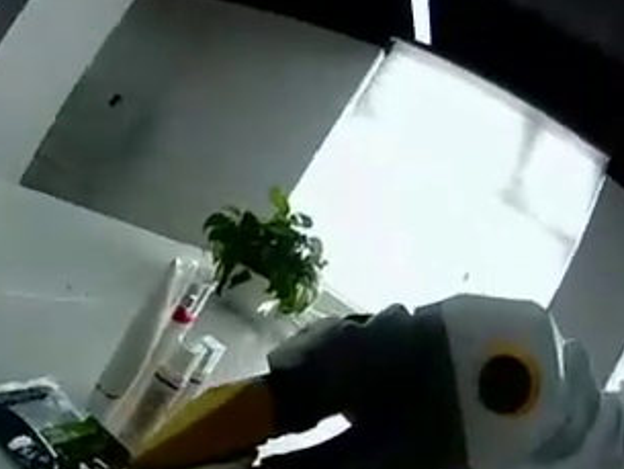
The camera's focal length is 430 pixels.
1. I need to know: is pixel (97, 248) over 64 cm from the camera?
Yes.
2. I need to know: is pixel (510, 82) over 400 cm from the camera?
No.
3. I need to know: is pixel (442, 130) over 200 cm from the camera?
Yes.
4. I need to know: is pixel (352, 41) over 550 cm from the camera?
No.
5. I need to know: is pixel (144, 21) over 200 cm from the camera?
Yes.
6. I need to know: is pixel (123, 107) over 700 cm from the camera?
No.
